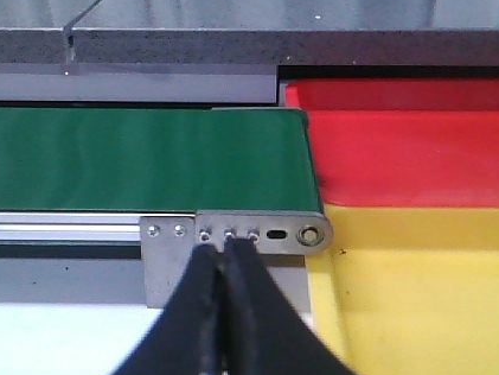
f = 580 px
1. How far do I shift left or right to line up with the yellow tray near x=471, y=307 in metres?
Right: 0.151 metres
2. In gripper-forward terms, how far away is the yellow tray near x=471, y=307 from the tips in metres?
0.204 metres
